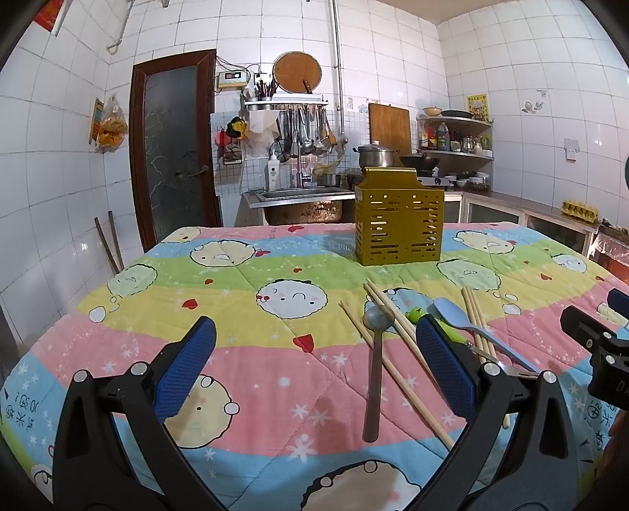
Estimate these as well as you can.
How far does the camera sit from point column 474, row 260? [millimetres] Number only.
386
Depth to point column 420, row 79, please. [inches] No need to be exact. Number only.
69
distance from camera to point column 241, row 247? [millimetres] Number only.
491
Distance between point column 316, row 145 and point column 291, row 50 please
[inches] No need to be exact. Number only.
32
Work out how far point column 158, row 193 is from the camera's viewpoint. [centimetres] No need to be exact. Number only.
142
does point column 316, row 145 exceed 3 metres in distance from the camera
nope
